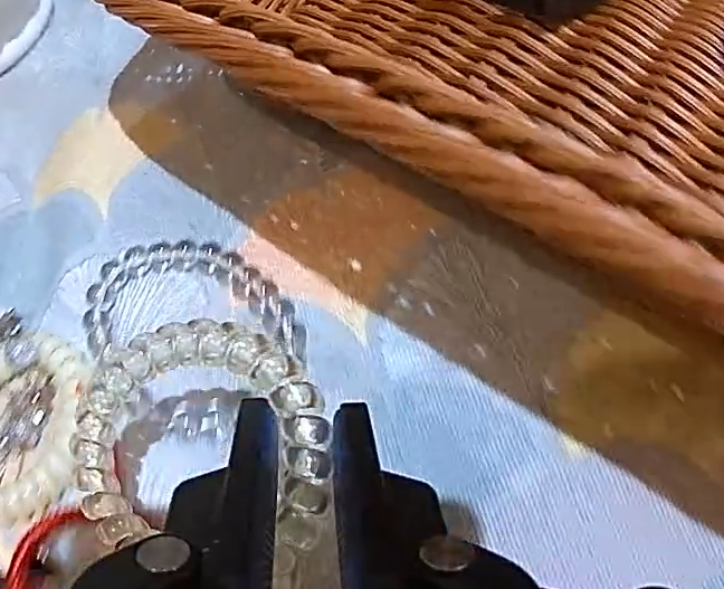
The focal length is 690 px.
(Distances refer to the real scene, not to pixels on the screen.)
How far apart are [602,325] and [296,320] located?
7.6cm

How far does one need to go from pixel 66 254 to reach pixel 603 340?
158mm

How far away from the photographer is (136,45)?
0.251m

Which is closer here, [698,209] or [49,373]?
[698,209]

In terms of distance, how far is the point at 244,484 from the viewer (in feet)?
0.309

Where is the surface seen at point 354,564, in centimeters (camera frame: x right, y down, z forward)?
(0.0, 3.4, 8.2)

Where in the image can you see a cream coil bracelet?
(8, 420)

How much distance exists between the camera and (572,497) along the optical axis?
0.451 ft

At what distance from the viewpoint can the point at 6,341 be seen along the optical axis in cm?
18.9

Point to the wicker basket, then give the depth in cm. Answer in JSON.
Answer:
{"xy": [701, 174], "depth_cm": 15.1}

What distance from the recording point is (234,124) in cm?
21.4

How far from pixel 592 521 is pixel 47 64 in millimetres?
267

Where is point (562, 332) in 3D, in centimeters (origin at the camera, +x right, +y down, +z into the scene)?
(4.7, 0.9, 15.7)

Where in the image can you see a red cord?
(41,538)

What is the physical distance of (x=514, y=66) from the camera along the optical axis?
0.179 metres

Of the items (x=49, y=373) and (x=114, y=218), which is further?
(x=114, y=218)

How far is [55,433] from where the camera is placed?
170mm

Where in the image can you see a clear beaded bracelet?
(198, 353)

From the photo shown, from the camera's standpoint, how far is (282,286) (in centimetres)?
18.0

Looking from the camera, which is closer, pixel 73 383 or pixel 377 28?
pixel 73 383

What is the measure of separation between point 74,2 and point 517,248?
0.247 meters
